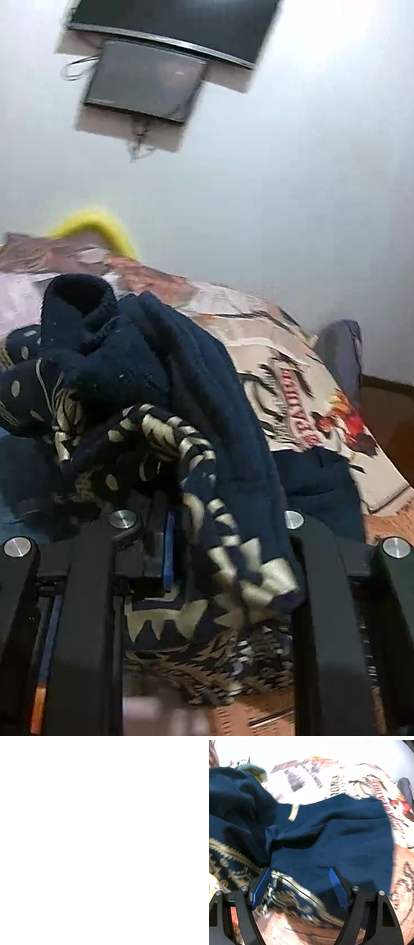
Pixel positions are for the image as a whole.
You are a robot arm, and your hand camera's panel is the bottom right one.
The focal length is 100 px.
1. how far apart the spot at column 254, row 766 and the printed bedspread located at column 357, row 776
1.505 meters
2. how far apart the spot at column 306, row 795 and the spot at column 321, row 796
0.084 meters
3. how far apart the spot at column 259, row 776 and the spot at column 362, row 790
1.740 meters
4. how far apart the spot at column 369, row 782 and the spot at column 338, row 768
0.195 meters
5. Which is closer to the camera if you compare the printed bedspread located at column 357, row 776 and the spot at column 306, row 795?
the printed bedspread located at column 357, row 776
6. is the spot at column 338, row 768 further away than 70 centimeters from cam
nope
